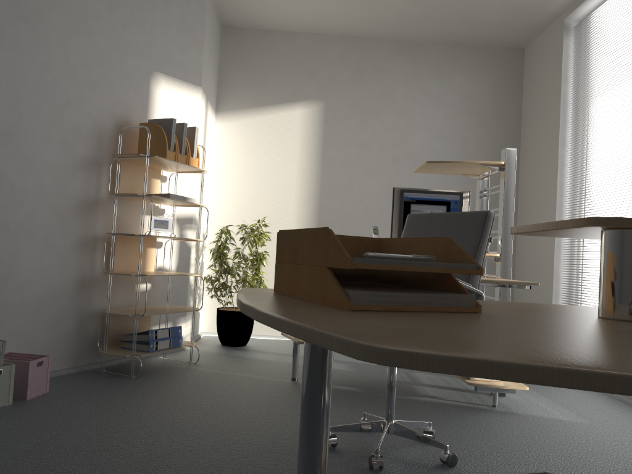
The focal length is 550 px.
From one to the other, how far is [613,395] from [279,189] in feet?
10.6

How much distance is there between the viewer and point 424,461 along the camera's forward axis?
7.29 feet

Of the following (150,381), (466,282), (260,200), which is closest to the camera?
(466,282)

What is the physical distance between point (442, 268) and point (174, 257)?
12.1 feet

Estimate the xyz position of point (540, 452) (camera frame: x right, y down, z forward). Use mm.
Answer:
(991, 950, 2417)

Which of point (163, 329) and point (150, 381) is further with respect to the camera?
point (163, 329)

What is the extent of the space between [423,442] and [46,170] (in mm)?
2543

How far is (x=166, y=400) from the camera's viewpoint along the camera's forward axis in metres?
2.90

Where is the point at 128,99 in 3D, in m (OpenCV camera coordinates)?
(-1.29, -0.94, 3.77)

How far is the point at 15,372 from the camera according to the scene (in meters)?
2.77

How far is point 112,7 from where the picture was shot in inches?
142

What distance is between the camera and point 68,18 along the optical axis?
10.8ft

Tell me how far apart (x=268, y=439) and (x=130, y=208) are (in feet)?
6.89

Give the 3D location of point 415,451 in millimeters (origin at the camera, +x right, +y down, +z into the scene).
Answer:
(422, 914, 2333)

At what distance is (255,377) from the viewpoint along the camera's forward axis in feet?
11.7

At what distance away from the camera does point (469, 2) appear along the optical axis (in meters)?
4.56

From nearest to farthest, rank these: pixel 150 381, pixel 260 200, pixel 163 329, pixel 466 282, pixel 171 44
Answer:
pixel 466 282 → pixel 150 381 → pixel 163 329 → pixel 171 44 → pixel 260 200

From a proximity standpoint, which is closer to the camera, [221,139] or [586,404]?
[586,404]

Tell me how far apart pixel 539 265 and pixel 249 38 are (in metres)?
3.45

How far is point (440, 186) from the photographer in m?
5.35

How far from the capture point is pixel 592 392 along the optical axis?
12.1ft

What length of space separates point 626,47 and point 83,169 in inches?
147

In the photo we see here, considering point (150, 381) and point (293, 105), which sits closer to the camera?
point (150, 381)
